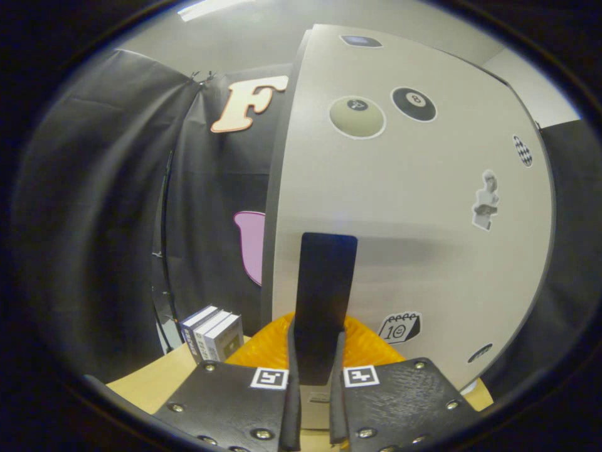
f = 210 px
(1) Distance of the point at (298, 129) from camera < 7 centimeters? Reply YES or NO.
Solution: NO.
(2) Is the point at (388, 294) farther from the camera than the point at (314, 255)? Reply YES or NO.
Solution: YES.
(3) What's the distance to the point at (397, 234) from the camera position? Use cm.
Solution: 13.4
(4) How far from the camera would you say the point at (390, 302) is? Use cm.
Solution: 13.5
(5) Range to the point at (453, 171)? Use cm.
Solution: 12.7
